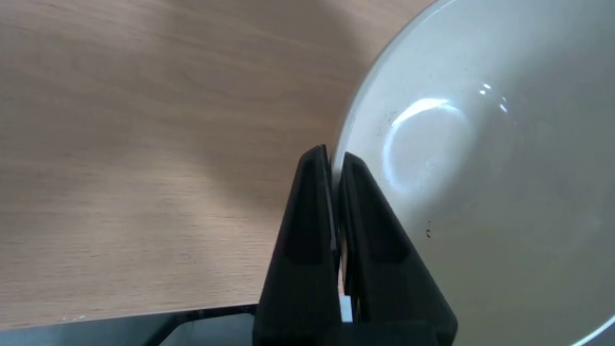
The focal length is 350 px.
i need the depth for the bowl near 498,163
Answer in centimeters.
about 19.3 cm
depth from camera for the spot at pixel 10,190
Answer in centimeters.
about 12.5 cm
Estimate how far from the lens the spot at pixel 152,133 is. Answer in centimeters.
about 15.3 cm
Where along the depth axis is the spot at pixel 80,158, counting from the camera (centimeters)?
about 13.8 cm
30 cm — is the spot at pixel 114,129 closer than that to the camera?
yes
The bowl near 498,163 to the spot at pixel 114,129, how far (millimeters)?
about 195 mm
